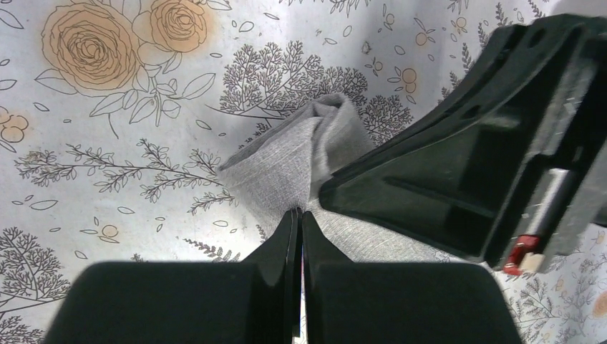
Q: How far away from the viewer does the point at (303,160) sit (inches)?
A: 5.8 inches
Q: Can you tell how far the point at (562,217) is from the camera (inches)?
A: 4.5 inches
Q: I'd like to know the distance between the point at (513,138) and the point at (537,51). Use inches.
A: 1.3 inches
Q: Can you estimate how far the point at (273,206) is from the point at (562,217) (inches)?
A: 4.7 inches
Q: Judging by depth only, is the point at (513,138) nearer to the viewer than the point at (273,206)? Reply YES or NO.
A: YES
